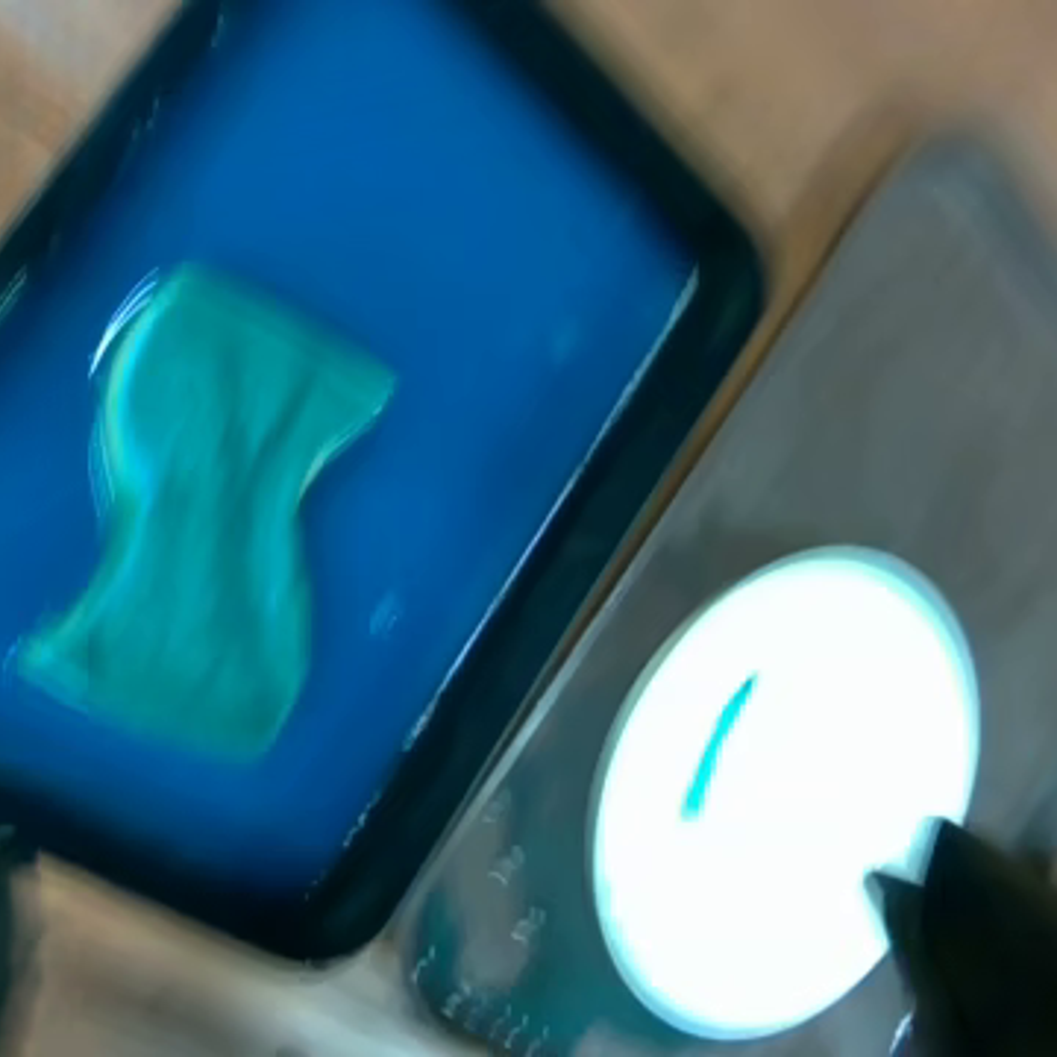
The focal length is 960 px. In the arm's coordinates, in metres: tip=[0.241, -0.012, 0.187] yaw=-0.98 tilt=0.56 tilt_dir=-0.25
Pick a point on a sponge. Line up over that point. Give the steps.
Sponge: pixel (201, 503)
Going straight down, the gripper lands at: (183, 596)
Error right in the image ~ 0.005 m
Error up in the image ~ 0.025 m
Image right, in the arm's axes = (cos(yaw), sin(yaw)) = (cos(-0.98), sin(-0.98)) = (0.557, -0.830)
Image up, in the arm's axes = (-sin(yaw), cos(yaw)) = (0.830, 0.557)
Move = error right * image right + error up * image up = 0.005 * (0.557, -0.830) + 0.025 * (0.830, 0.557) = (0.024, 0.010) m
Target = tip + move = (0.241, -0.012) + (0.024, 0.010) = (0.265, -0.002) m
Distance to move = sqrt(0.024**2 + 0.010**2) = 0.026 m
Lined up to begin with (within 0.02 m)? 0.026 >= 0.02, so no
